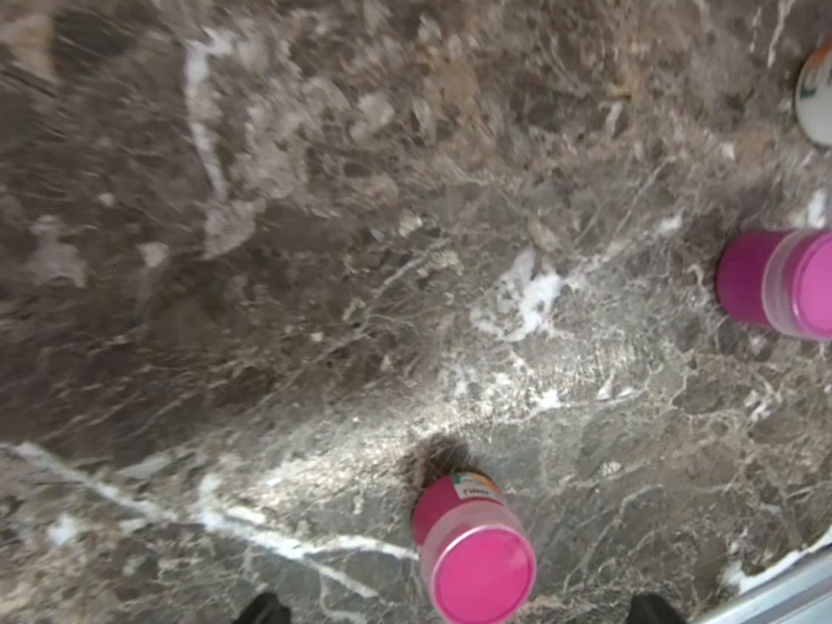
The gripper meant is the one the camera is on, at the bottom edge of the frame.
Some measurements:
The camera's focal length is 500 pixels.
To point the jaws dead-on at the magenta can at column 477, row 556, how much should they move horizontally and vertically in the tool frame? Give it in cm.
Shift 0.5 centimetres to the right and 3.1 centimetres down.
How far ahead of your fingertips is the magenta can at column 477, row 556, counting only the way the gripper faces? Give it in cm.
Around 4.0 centimetres to go.
